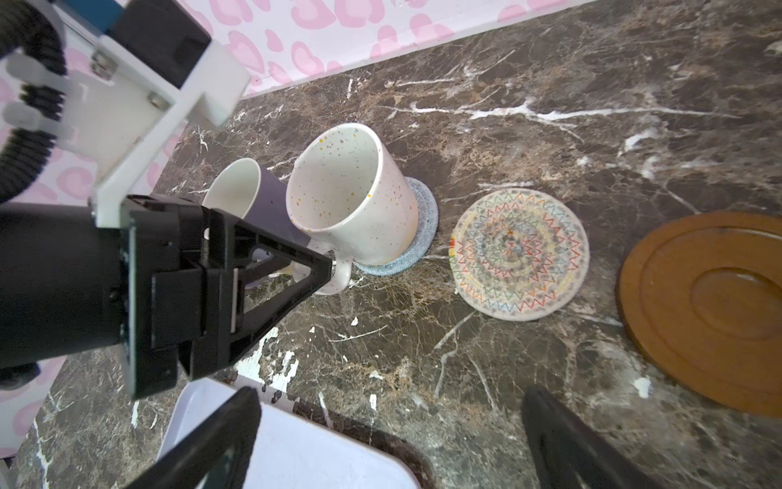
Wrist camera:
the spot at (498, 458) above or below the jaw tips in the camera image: below
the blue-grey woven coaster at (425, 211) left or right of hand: right
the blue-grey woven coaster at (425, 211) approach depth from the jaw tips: 198 millimeters
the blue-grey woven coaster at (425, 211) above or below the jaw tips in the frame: above
